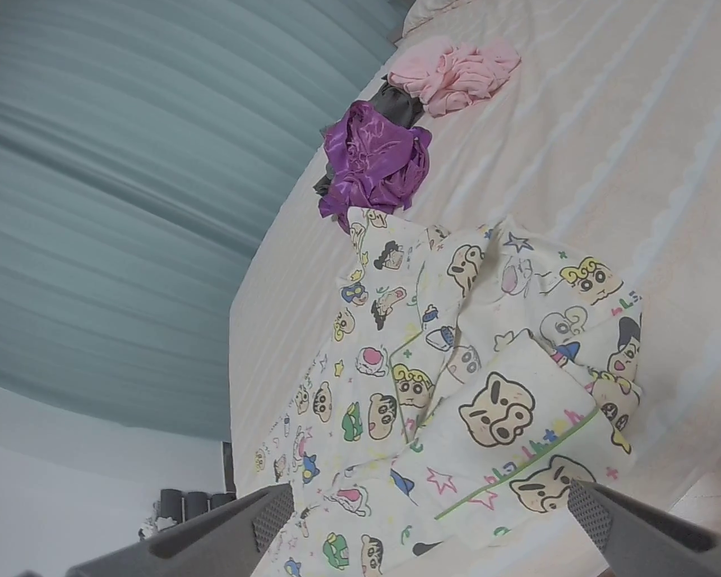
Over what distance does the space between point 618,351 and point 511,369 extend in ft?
0.233

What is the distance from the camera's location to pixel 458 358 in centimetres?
24.8

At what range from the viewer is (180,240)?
1533 mm

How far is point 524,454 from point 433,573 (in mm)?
147

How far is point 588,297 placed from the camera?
168 millimetres

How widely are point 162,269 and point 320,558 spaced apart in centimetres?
173.8

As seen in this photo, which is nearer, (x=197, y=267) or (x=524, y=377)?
(x=524, y=377)

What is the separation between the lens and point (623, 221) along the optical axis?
16.9 centimetres

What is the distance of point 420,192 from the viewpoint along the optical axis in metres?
0.429

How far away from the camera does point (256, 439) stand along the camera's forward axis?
59.3 cm

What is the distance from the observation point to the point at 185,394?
1923mm

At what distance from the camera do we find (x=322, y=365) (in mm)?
445

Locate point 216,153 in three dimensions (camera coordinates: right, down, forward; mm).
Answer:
(-739, -689, 1414)

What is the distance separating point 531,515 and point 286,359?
0.525 meters

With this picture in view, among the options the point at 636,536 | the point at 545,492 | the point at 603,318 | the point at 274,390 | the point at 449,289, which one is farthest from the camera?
the point at 274,390

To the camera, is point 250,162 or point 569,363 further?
point 250,162

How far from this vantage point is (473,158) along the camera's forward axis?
0.355 metres

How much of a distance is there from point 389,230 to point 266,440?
0.461 metres

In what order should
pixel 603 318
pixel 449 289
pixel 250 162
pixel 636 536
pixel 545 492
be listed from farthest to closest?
pixel 250 162 > pixel 449 289 > pixel 603 318 > pixel 545 492 > pixel 636 536

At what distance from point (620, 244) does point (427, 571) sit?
1.021ft

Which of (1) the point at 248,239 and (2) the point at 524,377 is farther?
(1) the point at 248,239

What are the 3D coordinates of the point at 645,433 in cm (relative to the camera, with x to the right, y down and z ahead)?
(16.7, 8.0, 10.5)

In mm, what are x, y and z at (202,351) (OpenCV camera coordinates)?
(-1069, 376, 1848)
